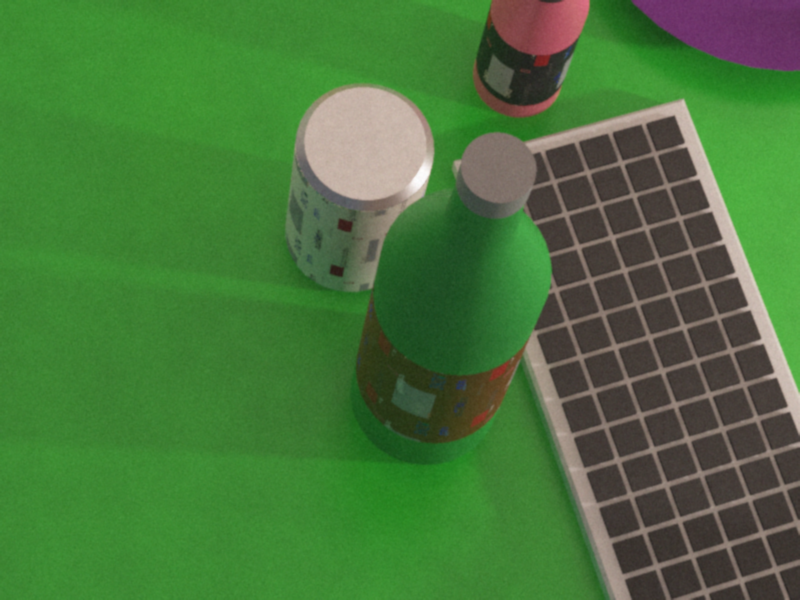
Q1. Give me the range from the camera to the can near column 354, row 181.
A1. 1.14 m

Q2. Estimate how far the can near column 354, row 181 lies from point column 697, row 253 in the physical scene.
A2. 0.21 m

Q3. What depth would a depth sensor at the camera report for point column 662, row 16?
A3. 1.29 m

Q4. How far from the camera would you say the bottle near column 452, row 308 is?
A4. 1.03 m

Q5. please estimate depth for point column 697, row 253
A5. 1.25 m

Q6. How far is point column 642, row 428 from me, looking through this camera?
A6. 1.22 m

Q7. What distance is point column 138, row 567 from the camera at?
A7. 1.19 m

